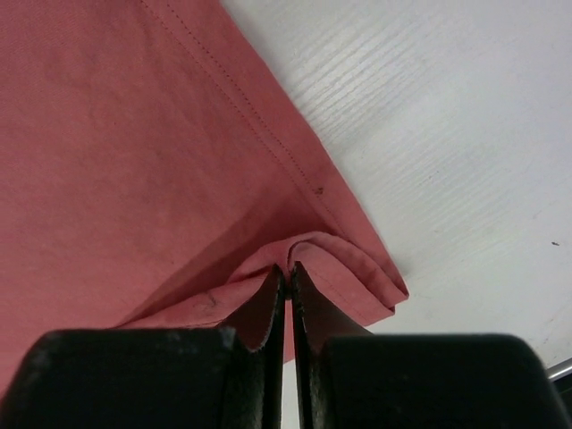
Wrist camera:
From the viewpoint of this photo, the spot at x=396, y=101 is 15.3 centimetres away.
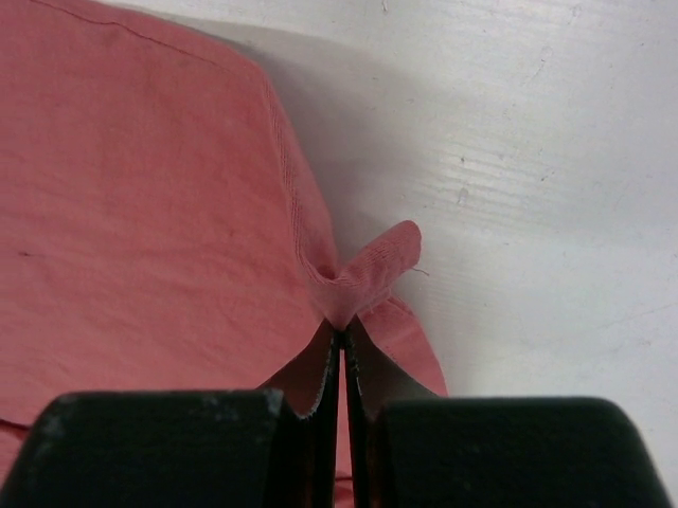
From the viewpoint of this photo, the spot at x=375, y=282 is 15.6 centimetres away.
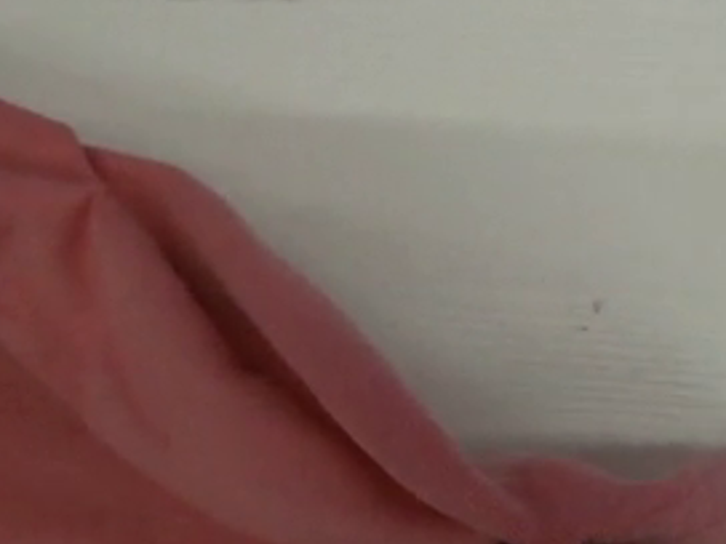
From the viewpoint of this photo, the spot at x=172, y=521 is 36.1 centimetres away.
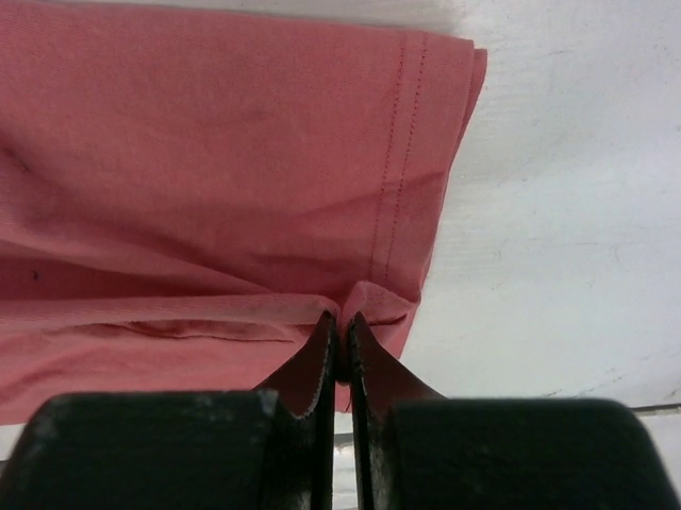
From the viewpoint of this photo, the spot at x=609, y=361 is 28.0 centimetres away.
